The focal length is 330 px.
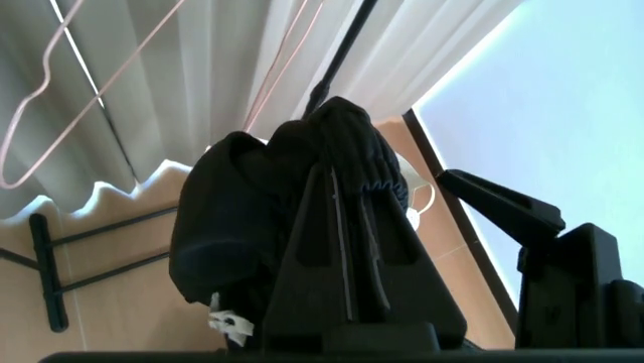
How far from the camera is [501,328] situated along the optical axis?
1.513 meters

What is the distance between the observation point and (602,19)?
1.009m

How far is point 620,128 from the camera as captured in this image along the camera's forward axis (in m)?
1.038

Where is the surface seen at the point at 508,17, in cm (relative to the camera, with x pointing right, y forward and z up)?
(73.0, 124.6, 62.0)

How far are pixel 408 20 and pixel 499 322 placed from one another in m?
1.389

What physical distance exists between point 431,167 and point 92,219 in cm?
157.5

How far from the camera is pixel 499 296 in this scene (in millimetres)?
1571

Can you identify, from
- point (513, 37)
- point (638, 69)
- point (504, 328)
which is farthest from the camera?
point (504, 328)

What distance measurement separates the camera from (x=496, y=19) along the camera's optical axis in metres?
1.233

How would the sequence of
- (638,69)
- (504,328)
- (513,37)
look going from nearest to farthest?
(638,69)
(513,37)
(504,328)

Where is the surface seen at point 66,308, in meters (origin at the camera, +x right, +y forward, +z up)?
(-0.818, 1.060, -0.418)

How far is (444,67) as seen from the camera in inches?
57.89

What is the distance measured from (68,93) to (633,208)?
5.467 ft

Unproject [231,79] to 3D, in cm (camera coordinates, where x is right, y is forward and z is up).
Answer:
(-25.2, 96.4, 29.5)

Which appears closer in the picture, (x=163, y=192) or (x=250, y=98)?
(x=250, y=98)

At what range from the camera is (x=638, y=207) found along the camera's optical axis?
105.2cm

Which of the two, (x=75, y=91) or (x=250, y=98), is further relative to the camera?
(x=250, y=98)

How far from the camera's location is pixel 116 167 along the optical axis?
3.561 feet

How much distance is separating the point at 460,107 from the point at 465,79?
0.429 ft

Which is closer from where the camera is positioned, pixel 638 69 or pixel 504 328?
pixel 638 69

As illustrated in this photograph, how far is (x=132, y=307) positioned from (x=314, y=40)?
1.057 m

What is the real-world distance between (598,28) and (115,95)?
1424mm

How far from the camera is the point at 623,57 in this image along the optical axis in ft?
3.242
